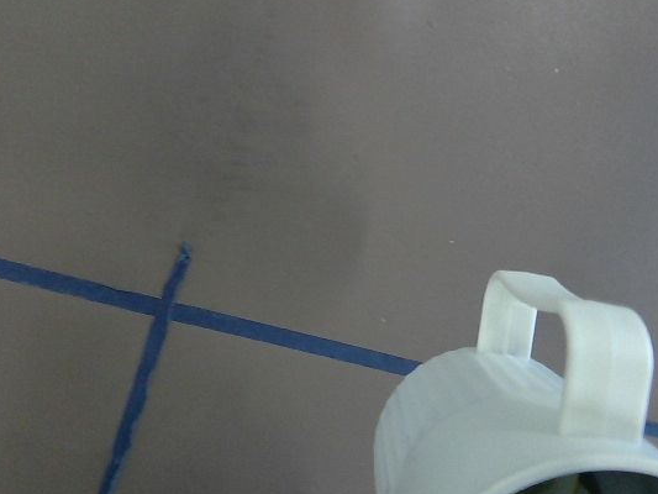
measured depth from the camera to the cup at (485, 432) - 5.1 inches.
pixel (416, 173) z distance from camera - 13.2 inches.
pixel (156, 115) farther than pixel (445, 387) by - 5.6 inches.
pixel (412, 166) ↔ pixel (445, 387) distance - 7.5 inches.
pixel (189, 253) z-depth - 12.2 inches.
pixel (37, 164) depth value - 11.8 inches.
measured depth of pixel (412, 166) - 13.2 inches.
